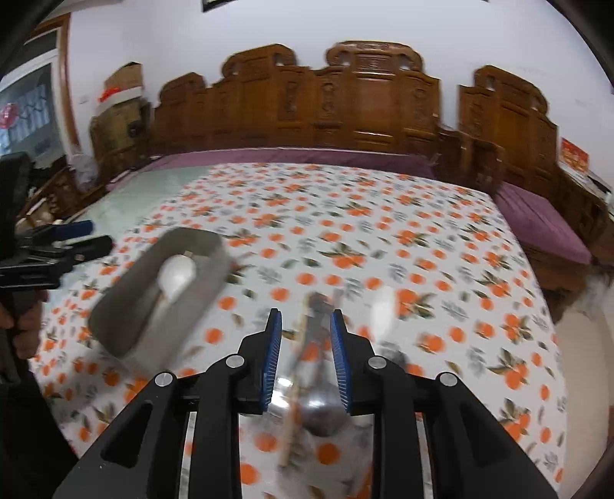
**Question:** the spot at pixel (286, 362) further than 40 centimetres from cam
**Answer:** No

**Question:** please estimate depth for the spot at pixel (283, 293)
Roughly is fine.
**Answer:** 29 centimetres

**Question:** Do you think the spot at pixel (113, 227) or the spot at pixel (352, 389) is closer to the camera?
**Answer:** The spot at pixel (352, 389)

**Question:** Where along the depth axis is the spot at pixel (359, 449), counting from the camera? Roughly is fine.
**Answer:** 15 centimetres

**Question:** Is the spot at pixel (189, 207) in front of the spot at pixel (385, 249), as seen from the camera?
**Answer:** No

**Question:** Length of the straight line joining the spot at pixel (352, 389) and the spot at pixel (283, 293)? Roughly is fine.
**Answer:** 23 centimetres

